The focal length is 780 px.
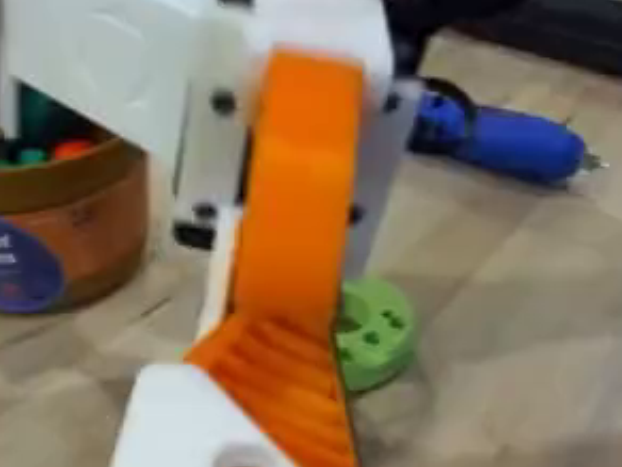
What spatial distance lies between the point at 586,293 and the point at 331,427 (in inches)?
14.40

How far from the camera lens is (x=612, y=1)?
790 mm

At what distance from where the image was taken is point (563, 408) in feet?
1.285

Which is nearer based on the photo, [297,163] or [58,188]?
[297,163]

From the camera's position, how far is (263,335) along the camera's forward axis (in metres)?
0.154

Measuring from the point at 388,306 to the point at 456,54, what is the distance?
0.462 meters

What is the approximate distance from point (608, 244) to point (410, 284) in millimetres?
151

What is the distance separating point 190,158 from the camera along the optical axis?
0.788ft

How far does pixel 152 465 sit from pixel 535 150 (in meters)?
0.488

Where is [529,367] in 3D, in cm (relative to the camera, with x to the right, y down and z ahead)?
(11.9, 7.3, 41.6)

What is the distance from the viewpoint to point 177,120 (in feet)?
0.862

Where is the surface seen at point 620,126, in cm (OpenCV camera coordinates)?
(27.1, -9.3, 67.6)

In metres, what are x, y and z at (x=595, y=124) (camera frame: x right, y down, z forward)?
(0.250, -0.095, 0.678)

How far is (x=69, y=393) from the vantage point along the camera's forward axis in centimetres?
39.2

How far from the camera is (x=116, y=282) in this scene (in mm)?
460

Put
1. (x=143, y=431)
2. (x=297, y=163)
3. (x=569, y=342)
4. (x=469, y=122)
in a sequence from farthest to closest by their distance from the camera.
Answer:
(x=469, y=122), (x=569, y=342), (x=297, y=163), (x=143, y=431)

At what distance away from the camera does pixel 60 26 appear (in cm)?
27.9

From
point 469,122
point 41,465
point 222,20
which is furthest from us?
point 469,122

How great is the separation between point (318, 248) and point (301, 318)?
0.050 feet

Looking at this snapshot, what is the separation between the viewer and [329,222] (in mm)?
155

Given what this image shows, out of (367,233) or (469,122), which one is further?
(469,122)

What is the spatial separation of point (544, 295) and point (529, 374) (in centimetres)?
7.5

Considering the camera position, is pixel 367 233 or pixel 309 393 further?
pixel 367 233
